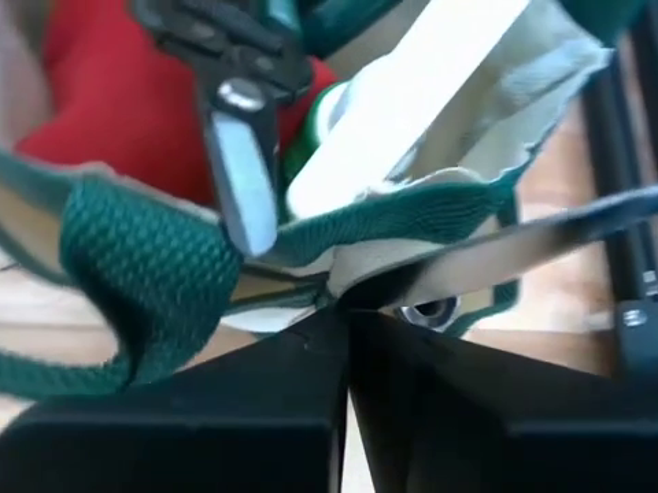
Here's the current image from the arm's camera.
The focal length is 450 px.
Q: Guess how far the point at (103, 211) is from the lens. Roughly is fine.
A: 6 cm
Q: Find which of the point at (446, 380) and the point at (603, 291) lies farther from the camera.
A: the point at (603, 291)
Q: Give me the depth of the point at (525, 210). Roughly is fine.
A: 28 cm
